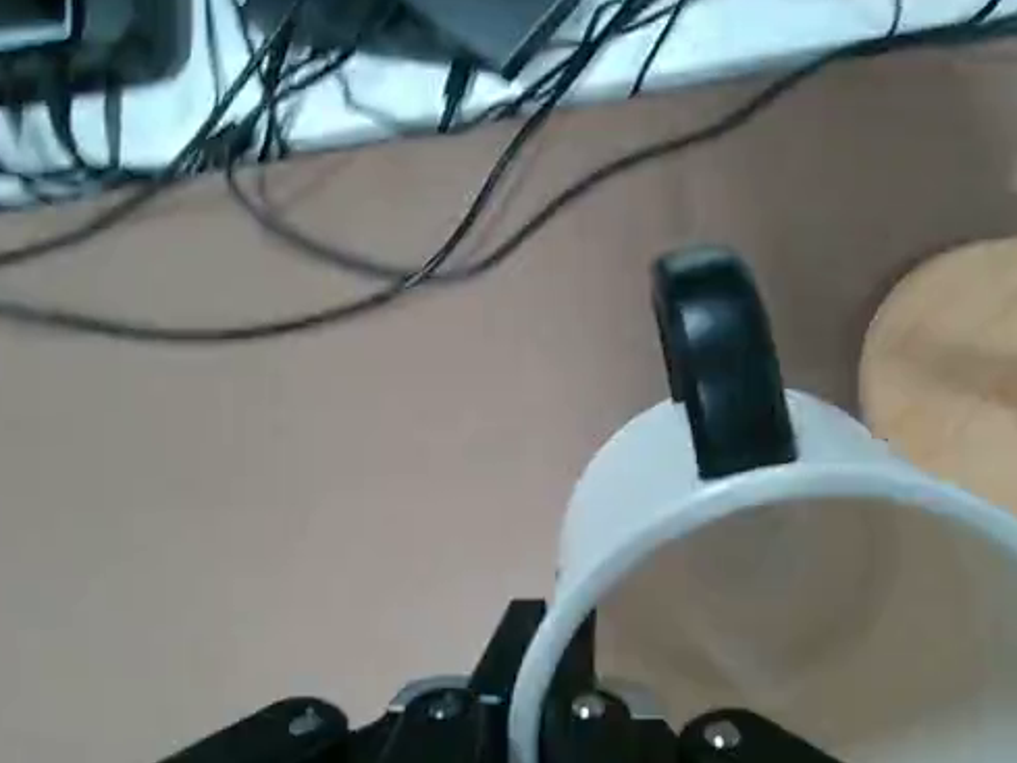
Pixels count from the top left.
the black handle seen at (720, 352) end-to-end length (centimeters) ... 4
the white mug camera range (centimeters) ... 20
